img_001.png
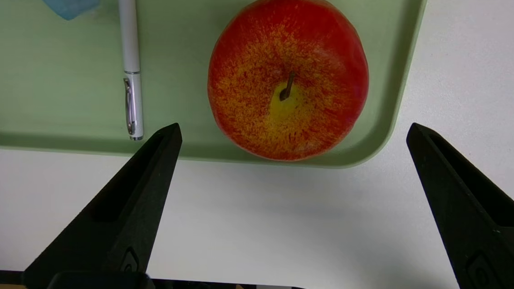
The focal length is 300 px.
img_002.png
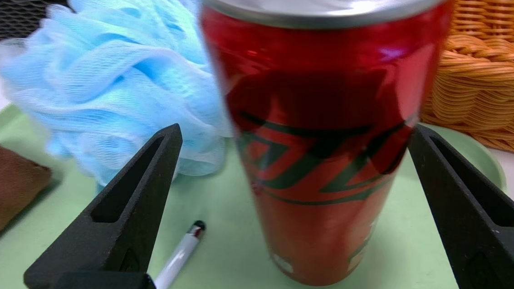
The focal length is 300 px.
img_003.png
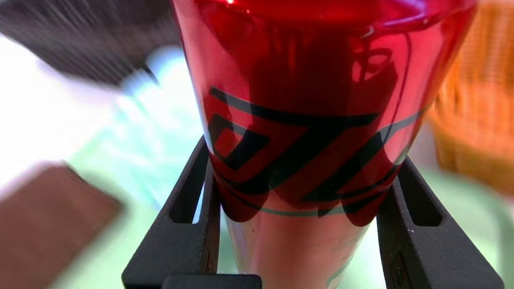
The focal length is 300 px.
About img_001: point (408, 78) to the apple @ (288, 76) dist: 0.10 metres
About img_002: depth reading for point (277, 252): 0.14 metres
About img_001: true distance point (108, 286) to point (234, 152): 0.16 metres
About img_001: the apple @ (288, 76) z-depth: 0.13 metres
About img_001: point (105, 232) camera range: 0.07 metres
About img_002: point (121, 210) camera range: 0.08 metres
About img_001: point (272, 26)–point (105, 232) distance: 0.10 metres
